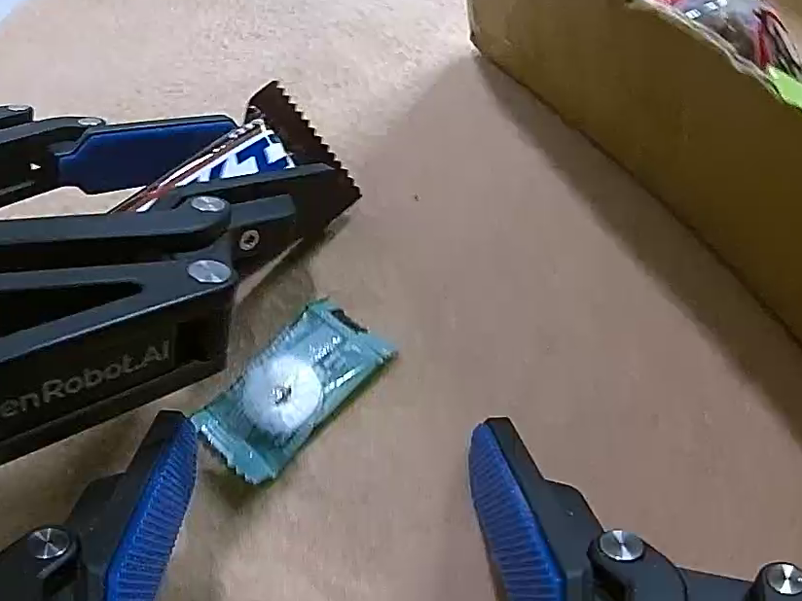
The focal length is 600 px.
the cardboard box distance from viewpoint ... 5 inches
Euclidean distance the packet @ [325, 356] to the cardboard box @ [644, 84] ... 4 inches
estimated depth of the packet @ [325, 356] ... 5 inches
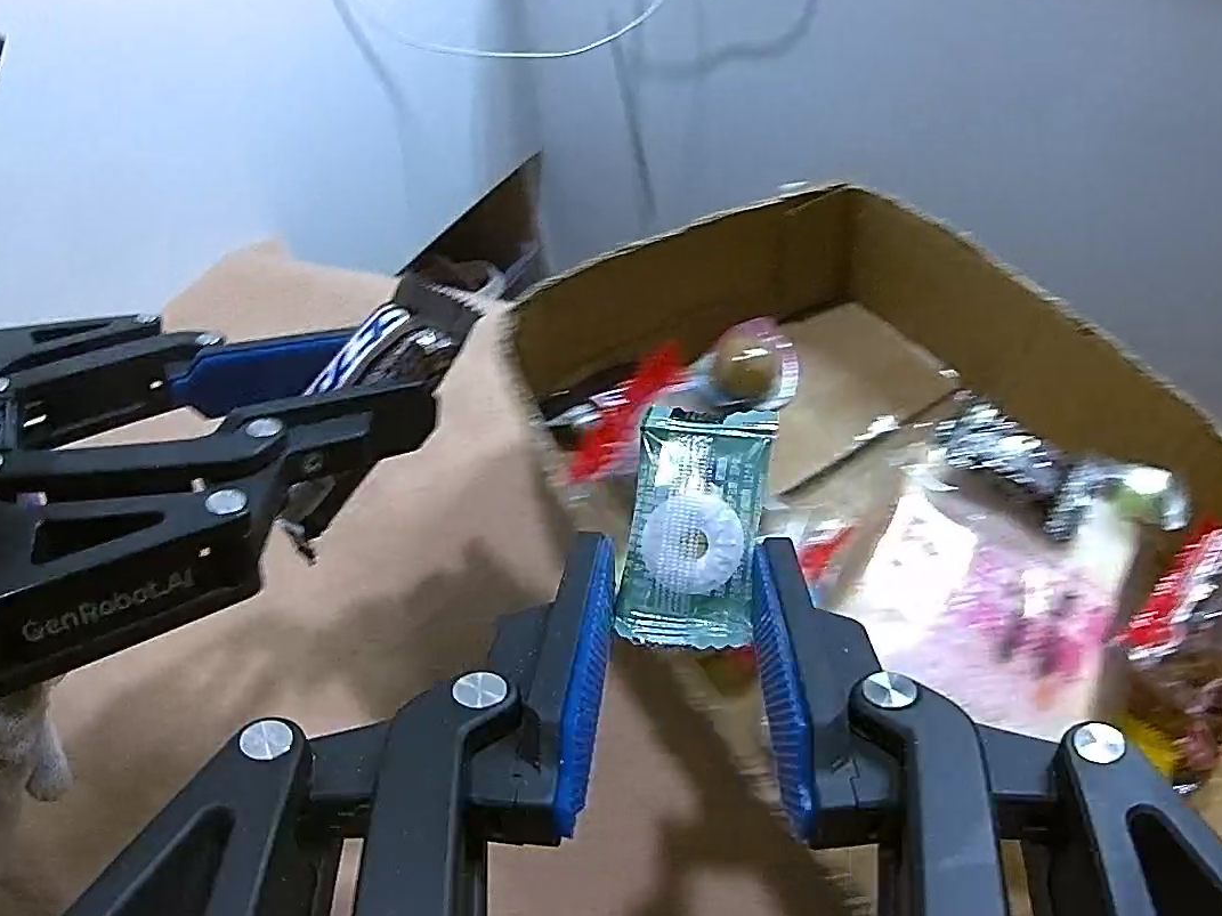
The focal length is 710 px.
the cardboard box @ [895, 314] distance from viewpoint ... 12 inches
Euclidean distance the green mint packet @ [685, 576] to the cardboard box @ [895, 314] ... 8 inches
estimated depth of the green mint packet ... 5 inches
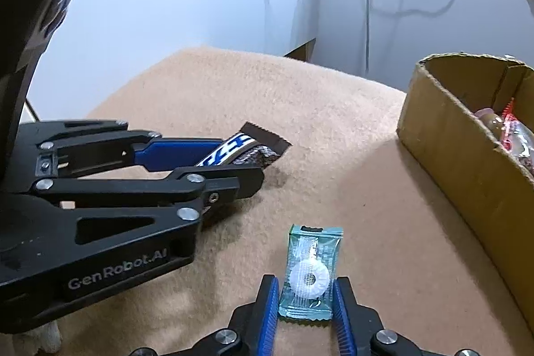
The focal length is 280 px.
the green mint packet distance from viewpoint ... 5 inches
